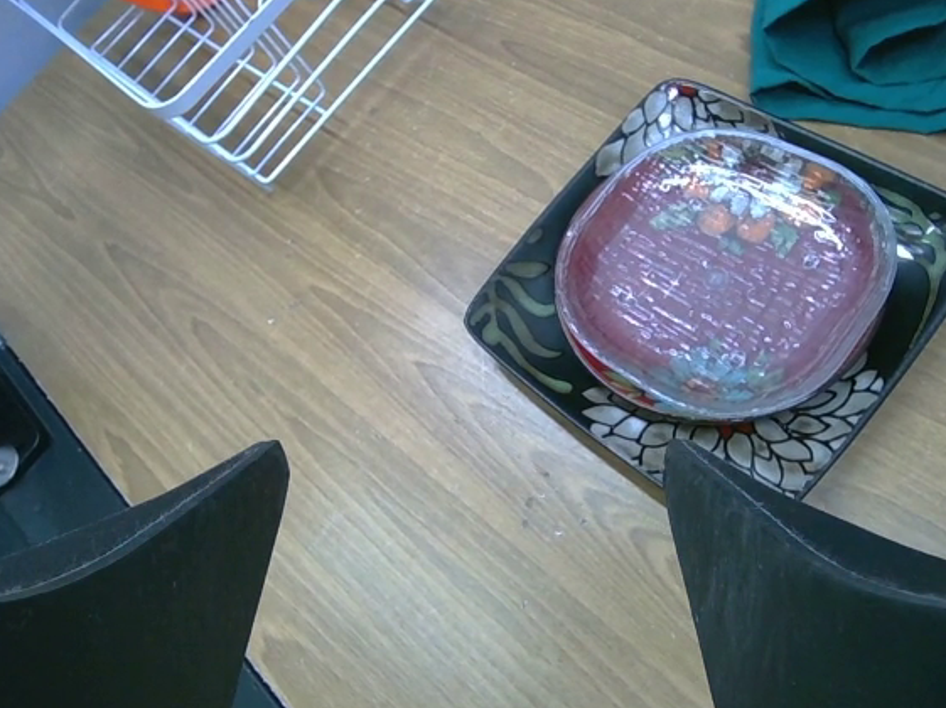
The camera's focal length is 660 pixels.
- sideways move to the black square floral plate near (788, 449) (m): 0.137 to the right
- fingertips to the black square floral plate along approach axis (m): 0.082
